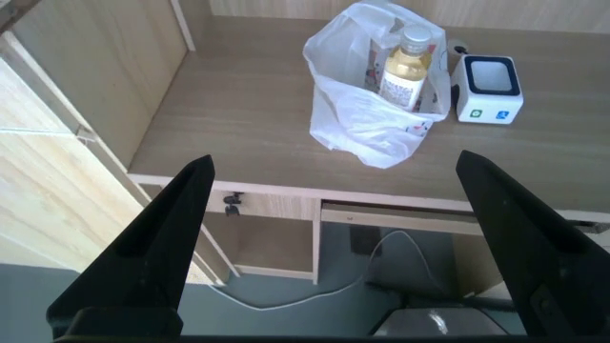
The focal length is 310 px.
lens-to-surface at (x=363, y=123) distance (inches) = 18.0
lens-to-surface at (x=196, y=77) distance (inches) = 24.7
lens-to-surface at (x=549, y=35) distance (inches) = 27.4
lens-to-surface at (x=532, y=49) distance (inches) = 26.5
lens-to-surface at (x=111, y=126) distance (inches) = 18.0
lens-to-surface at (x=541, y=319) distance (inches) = 3.2
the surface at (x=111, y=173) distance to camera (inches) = 18.9
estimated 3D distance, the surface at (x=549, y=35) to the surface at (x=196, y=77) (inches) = 30.2
